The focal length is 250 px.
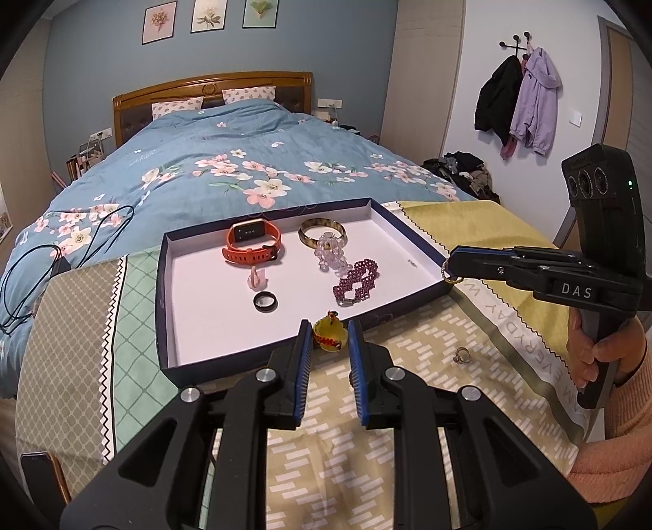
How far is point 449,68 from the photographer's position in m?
1.425

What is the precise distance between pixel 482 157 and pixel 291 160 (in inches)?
57.94

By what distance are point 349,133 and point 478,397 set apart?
4.852ft

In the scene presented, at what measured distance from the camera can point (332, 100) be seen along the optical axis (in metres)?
2.093

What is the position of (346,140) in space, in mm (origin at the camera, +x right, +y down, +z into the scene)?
(95, -635, 1197)

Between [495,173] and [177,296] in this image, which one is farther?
[495,173]

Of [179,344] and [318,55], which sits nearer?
[179,344]

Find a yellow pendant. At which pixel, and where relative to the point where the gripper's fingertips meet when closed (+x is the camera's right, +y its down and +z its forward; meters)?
(329,332), offset (0.001, 0.001, -0.005)

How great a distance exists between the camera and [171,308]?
0.210 m

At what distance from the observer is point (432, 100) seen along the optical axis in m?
1.726

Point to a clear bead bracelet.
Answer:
(332, 253)

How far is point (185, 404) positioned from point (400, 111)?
106.02 inches

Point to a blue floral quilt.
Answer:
[245, 163]

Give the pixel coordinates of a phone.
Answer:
[41,473]

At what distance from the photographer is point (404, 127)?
214.2cm

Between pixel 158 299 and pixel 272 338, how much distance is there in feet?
0.357

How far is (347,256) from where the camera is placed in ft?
0.998

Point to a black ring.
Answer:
(266, 302)

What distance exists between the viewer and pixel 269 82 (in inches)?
66.92

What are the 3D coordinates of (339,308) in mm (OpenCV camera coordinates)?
(11, 44, 240)

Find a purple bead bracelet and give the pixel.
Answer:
(357,283)

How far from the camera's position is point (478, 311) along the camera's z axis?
0.821 ft

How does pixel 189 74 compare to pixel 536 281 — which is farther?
pixel 189 74
